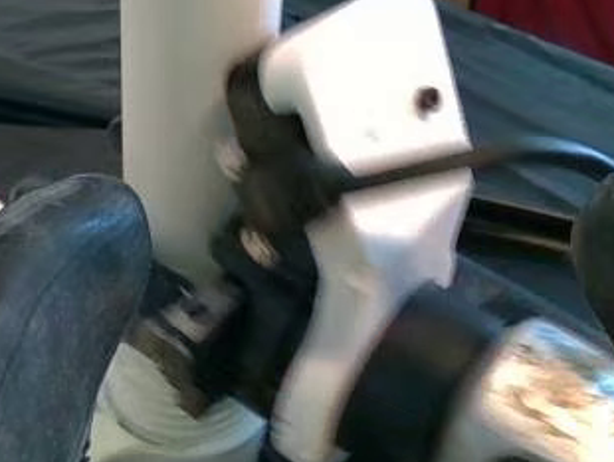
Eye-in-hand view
Input: What's the range from the camera to the spot at [40, 429]?
Output: 0.070 m, roughly.
Input: Who's farther from the camera here, the spot at [595, 268] or the spot at [34, 131]?
Output: The spot at [34, 131] lies farther out.
Input: Which of the spot at [18, 270] and the spot at [302, 203] is at the greater distance from the camera?
Output: The spot at [302, 203], I'd say.
